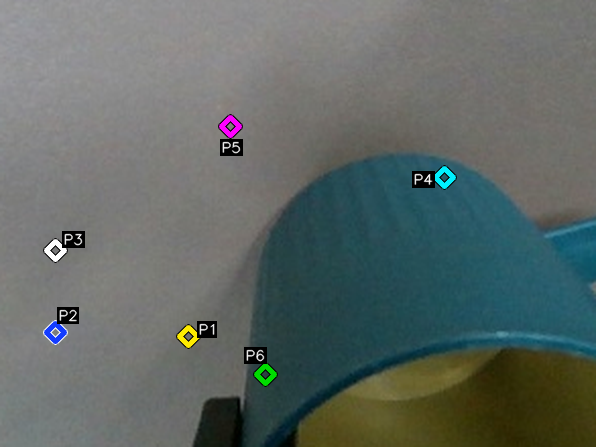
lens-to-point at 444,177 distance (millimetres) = 192
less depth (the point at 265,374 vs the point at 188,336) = point at 265,374
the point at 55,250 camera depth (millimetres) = 216
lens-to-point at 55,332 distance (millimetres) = 226
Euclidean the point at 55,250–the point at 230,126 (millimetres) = 59
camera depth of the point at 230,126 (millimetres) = 207
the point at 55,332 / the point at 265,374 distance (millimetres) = 105
